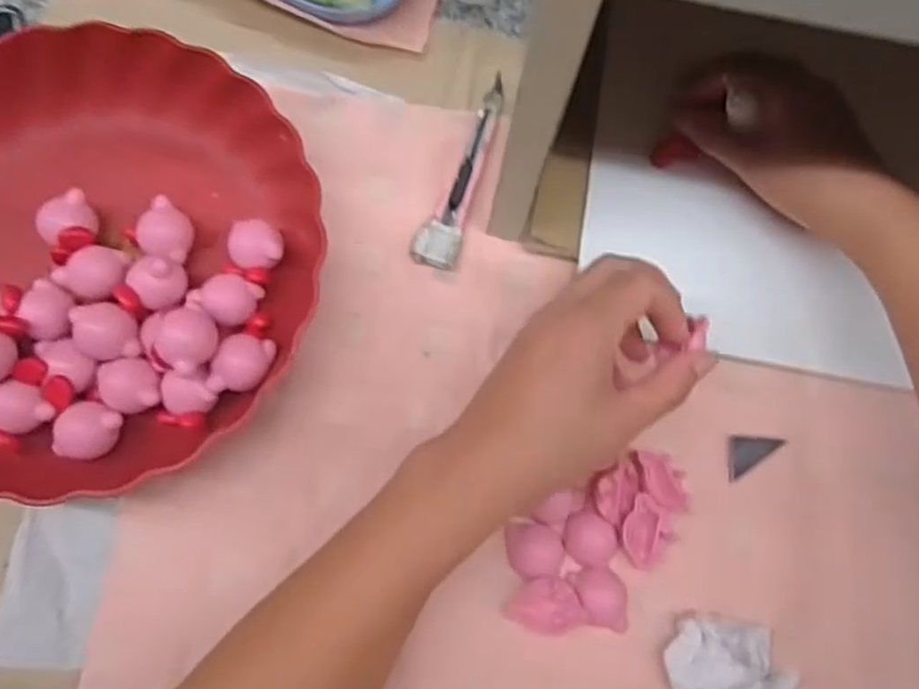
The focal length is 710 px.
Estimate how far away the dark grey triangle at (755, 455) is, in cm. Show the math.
Opposite edges: (727, 444), (786, 444)
True size ≈ 3.3 cm
Size in the image = 786 − 727 = 59 px
Distance from the camera = focal length × true size / size in the image = 710 × 3.3 / 59 = 39.7 cm
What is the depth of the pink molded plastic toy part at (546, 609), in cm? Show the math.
Opposite edges: (505, 611), (584, 611)
True size ≈ 4.0 cm
Size in the image = 584 − 505 = 79 px
Distance from the camera = focal length × true size / size in the image = 710 × 4.0 / 79 = 35.9 cm
